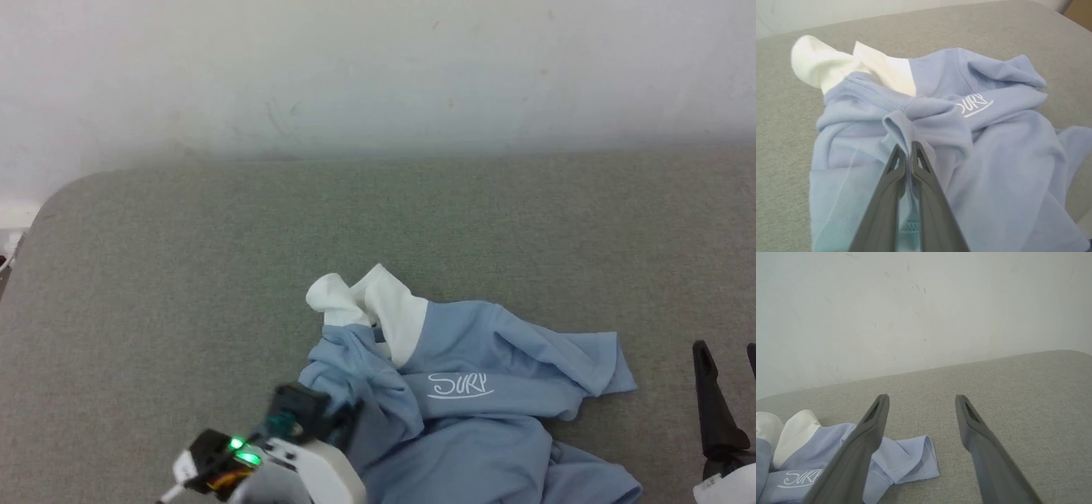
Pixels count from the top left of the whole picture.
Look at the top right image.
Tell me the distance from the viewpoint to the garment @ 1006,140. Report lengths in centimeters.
16.5 centimeters
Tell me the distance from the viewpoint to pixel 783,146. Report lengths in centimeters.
17.5 centimeters
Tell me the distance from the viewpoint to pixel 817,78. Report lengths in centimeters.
15.6 centimeters
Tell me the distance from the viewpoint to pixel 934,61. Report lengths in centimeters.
22.2 centimeters
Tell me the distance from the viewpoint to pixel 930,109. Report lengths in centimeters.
13.6 centimeters
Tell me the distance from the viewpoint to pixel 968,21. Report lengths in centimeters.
37.2 centimeters
